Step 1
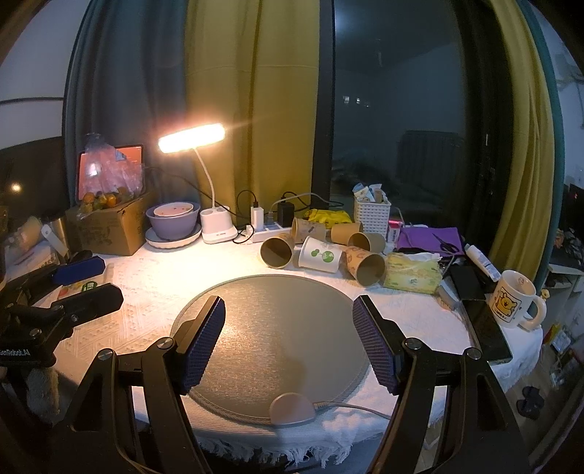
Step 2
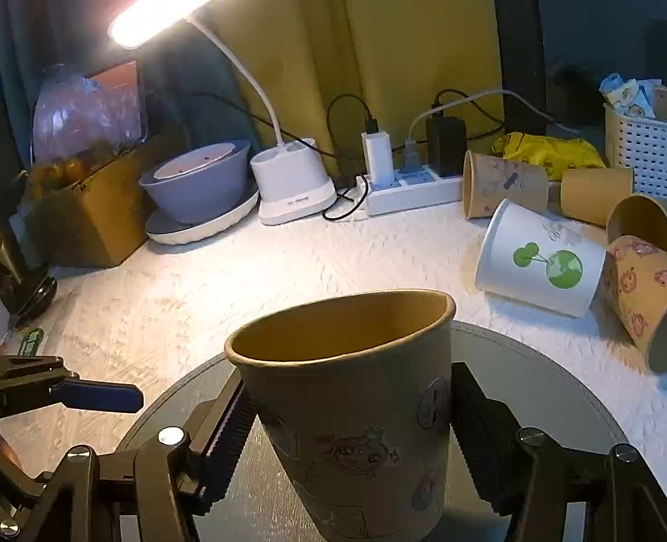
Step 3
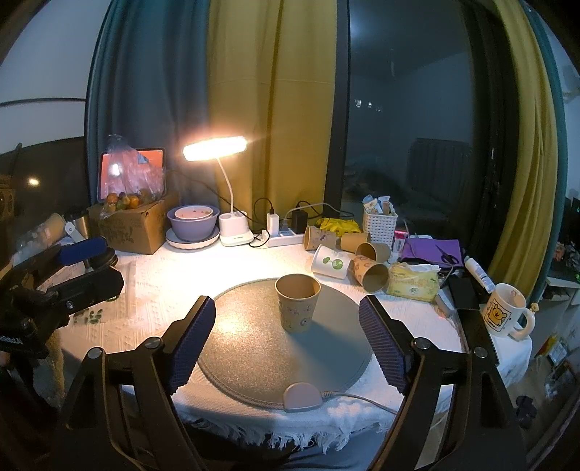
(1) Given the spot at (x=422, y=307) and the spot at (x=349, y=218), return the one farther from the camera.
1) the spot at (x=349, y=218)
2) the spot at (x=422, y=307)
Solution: 1
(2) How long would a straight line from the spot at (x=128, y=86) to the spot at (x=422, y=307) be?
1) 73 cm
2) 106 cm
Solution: 2
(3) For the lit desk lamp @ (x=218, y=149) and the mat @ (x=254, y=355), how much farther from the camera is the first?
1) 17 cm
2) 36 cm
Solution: 1
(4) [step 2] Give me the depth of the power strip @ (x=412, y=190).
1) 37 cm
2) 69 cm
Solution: 1
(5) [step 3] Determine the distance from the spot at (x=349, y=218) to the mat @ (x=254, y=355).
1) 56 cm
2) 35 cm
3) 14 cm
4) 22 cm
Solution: 1
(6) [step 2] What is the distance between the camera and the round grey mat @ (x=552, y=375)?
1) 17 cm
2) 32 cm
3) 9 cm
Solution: 1
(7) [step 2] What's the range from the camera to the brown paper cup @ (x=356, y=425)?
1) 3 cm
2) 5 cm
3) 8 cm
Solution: 3
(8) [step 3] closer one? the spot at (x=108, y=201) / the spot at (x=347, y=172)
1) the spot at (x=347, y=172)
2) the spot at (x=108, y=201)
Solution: 2
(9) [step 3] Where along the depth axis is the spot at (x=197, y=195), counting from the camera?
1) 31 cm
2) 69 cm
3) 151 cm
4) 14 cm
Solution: 2
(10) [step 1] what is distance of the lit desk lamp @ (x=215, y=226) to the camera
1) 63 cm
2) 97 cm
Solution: 1
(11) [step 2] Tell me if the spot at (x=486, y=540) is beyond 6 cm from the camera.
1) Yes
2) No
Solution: 1
